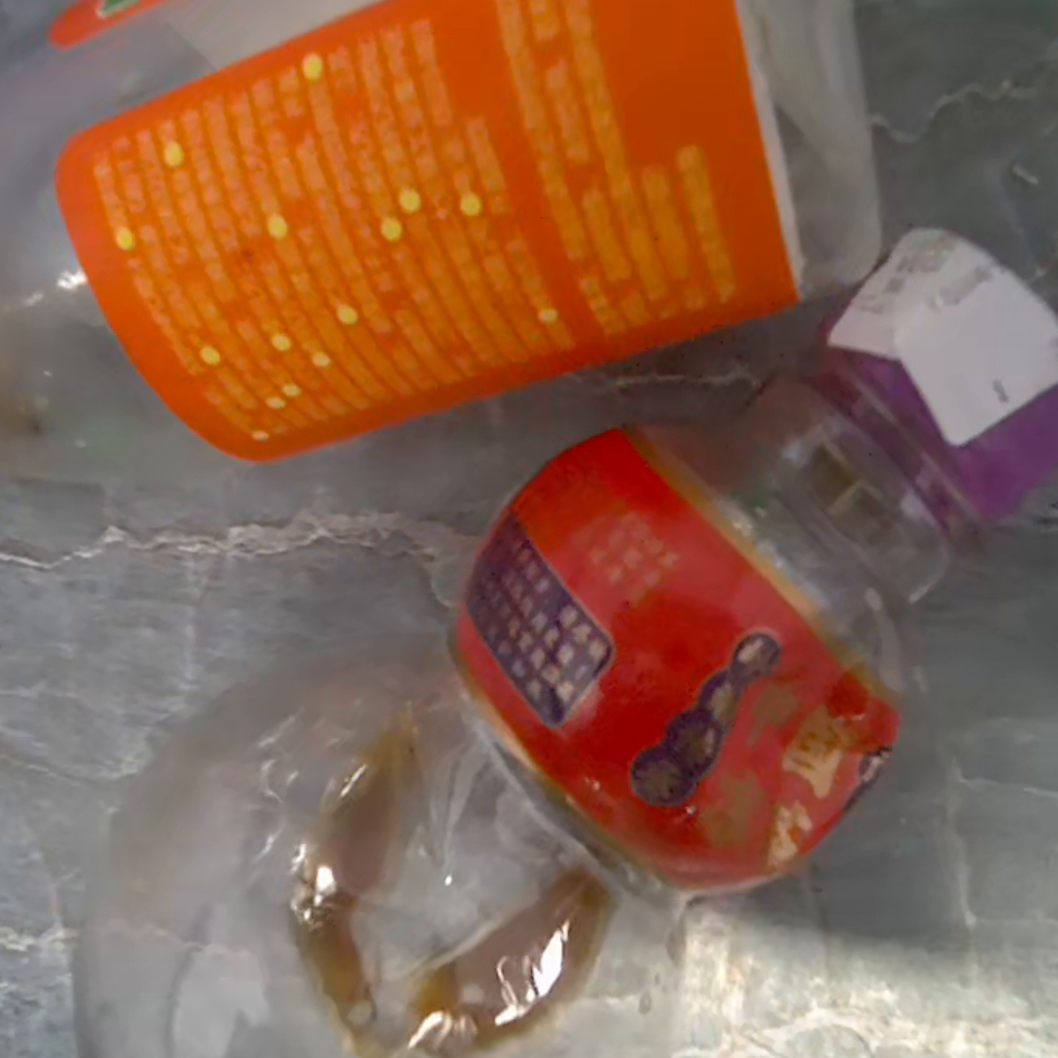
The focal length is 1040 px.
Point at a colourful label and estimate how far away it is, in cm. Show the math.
Position in the image: (701, 719)
Edges: (506, 509), (818, 841)
Apparent size = sqrt((818 - 506)^2 + (841 - 509)^2) = 456 px
True size: about 5.1 cm
Distance = focal length * true size / apparent size = 1040 * 5.1 / 456 = 11.6 cm
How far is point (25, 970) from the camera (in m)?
0.20
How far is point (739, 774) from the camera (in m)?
0.11
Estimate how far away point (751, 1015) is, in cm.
16.7
